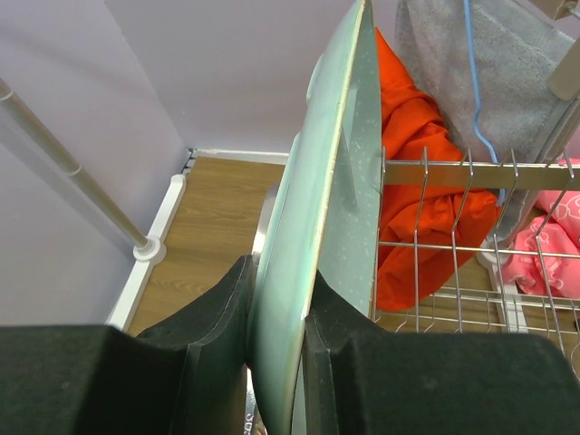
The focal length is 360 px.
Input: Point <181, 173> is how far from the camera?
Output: 85.3cm
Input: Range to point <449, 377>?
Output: 3.1cm
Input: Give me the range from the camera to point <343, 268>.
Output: 21.5cm
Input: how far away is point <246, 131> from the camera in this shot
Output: 79.1cm
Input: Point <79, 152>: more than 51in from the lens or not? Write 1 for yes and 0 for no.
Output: 0
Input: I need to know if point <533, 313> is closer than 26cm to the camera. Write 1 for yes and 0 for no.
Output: 0
